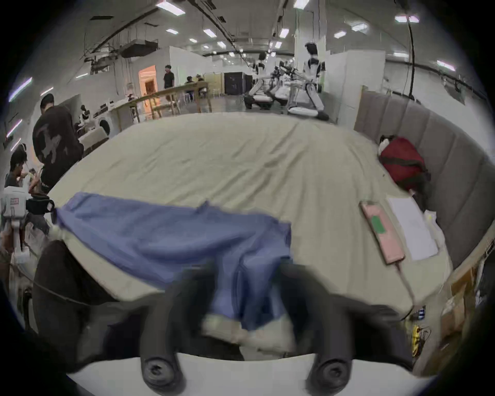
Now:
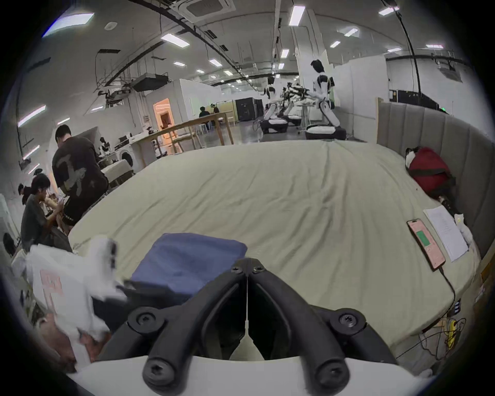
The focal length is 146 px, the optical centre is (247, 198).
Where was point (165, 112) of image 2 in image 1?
[150, 79]
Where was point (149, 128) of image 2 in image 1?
[130, 95]
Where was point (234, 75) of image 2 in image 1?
[228, 48]
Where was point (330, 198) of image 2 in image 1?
[275, 164]
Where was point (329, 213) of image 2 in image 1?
[267, 176]
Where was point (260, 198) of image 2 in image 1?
[204, 158]
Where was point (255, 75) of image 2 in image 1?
[250, 50]
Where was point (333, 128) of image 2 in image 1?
[316, 111]
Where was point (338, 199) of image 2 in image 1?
[284, 166]
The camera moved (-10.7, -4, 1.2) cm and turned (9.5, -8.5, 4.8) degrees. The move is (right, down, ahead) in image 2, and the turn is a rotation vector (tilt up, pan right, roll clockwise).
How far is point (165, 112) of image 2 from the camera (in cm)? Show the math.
Same point in image 1: (150, 79)
Lens distortion: too large to triangulate
Depth ≈ 605.7 cm
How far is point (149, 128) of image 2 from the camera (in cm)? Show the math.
Same point in image 1: (130, 95)
Lens distortion: too large to triangulate
Depth ≈ 317.8 cm
